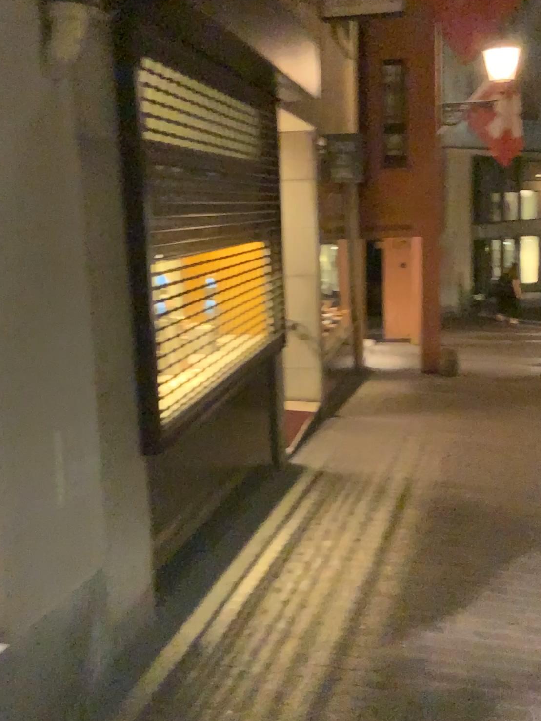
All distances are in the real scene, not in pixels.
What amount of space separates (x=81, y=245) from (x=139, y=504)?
1230 millimetres

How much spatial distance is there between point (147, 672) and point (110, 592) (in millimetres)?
344

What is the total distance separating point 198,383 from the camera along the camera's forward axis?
4.23 meters

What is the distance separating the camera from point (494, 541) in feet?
15.2

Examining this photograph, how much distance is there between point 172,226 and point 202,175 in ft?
1.72

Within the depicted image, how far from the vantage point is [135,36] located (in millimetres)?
3266

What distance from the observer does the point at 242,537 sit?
4.67m

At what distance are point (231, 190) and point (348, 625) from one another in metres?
2.52

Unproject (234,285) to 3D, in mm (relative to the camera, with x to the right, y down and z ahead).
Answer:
(-217, -461, 4763)

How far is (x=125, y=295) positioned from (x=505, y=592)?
238 cm

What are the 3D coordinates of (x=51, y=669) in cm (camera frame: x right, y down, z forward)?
(-75, 106, 279)

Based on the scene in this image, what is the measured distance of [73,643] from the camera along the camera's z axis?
2.94 m

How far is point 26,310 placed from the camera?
2.56 m

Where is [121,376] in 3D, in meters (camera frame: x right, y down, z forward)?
(-0.63, 0.07, 3.32)

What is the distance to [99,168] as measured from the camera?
10.2 feet

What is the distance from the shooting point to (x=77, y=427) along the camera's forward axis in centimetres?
292

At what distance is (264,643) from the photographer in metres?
3.43
